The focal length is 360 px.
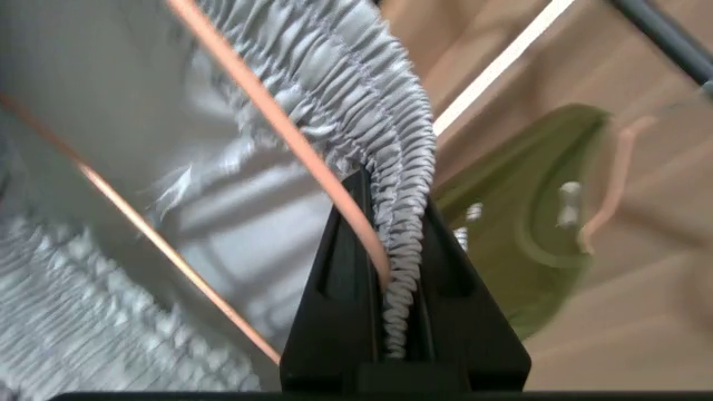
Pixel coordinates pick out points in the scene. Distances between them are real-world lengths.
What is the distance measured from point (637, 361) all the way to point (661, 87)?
18.08 inches

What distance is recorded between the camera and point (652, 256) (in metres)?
0.561

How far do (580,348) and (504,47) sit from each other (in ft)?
1.862

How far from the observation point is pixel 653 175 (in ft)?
1.676

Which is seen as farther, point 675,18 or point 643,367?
point 643,367

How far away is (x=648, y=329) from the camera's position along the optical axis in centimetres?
59.6

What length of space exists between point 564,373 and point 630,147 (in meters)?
0.469

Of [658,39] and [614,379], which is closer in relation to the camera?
[658,39]

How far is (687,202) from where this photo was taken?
50.4 cm

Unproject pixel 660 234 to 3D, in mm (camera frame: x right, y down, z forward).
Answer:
(459, 50, 543)

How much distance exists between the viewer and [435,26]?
635 mm

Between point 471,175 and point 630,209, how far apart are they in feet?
0.780

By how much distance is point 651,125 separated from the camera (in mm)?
494

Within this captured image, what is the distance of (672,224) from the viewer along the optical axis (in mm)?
528

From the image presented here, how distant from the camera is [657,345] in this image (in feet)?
1.944

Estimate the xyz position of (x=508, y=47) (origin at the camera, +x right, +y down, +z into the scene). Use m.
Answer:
(0.247, -0.246, 0.580)

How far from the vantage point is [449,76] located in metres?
0.653

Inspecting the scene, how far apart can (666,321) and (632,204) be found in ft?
0.673

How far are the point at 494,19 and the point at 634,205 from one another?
357 mm

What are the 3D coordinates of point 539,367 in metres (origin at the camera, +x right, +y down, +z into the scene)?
(0.390, 0.349, 0.762)
